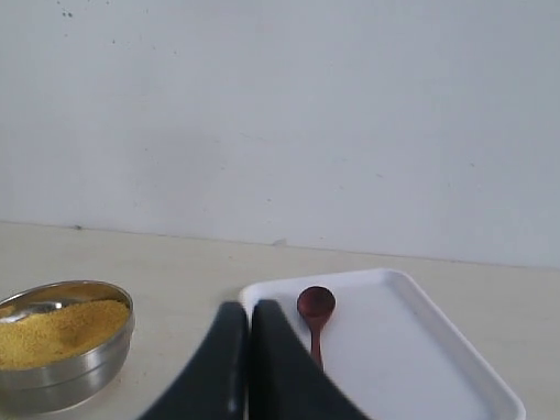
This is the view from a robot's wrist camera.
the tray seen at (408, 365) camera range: 50.2 centimetres
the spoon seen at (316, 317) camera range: 56.0 centimetres
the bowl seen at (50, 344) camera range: 48.1 centimetres
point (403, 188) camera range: 67.3 centimetres
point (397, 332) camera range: 55.0 centimetres
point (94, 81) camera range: 72.9 centimetres
